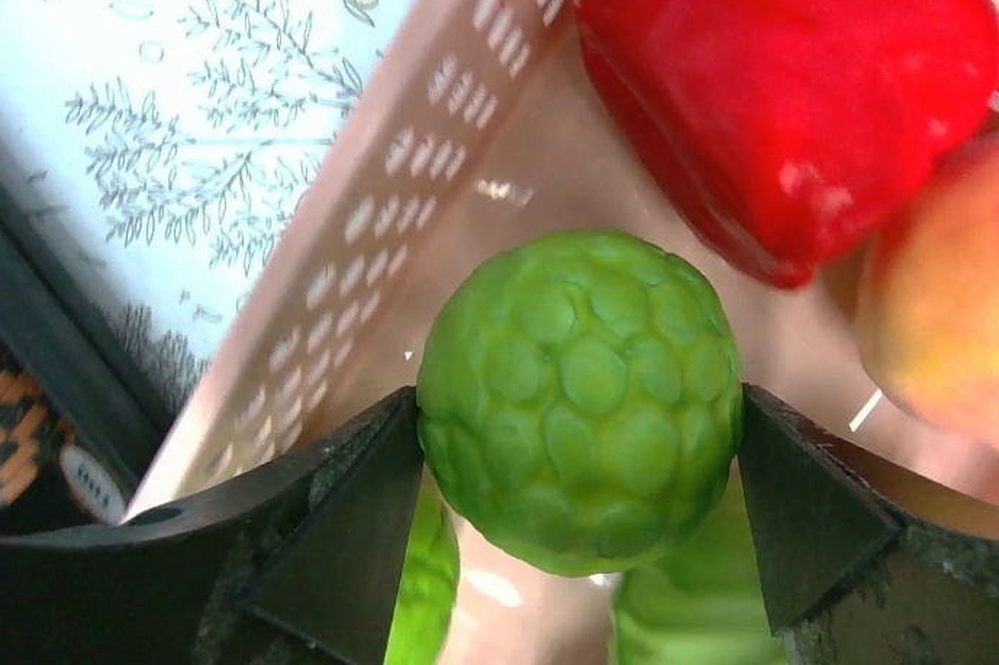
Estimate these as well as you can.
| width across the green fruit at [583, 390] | 64 millimetres. |
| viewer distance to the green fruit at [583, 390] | 108 millimetres. |
